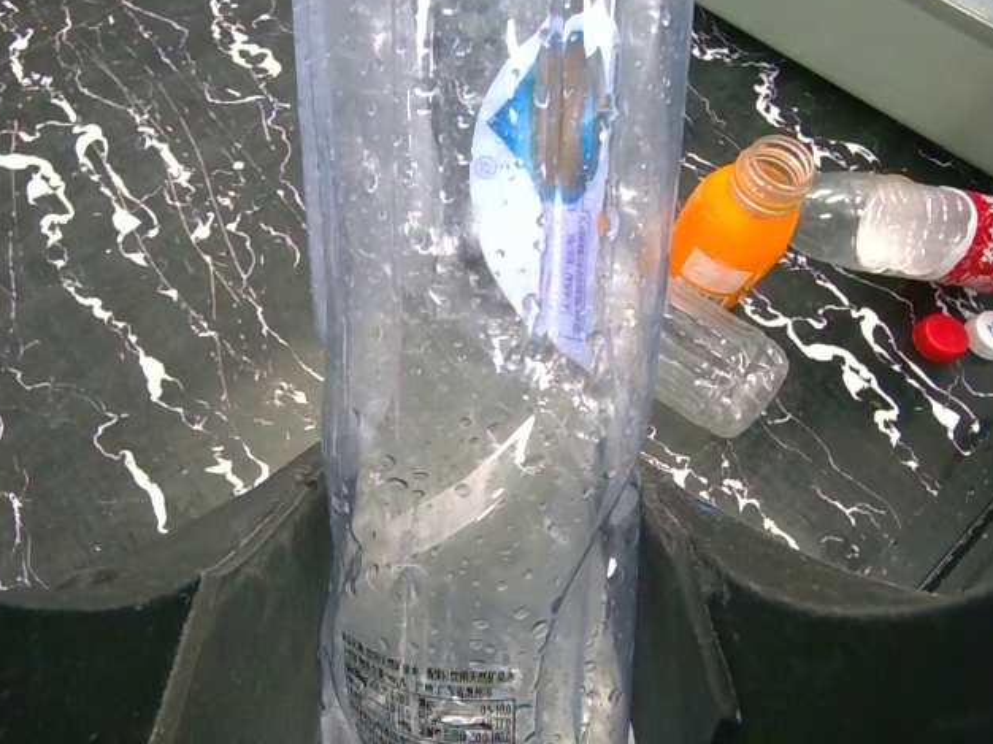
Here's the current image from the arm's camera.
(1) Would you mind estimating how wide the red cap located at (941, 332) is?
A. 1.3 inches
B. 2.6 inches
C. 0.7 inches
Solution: A
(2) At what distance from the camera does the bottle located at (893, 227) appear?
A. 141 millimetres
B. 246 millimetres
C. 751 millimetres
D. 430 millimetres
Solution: D
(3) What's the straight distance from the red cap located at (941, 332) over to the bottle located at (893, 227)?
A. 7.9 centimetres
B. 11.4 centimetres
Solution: A
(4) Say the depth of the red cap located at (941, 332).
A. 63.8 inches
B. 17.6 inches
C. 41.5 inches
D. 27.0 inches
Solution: B
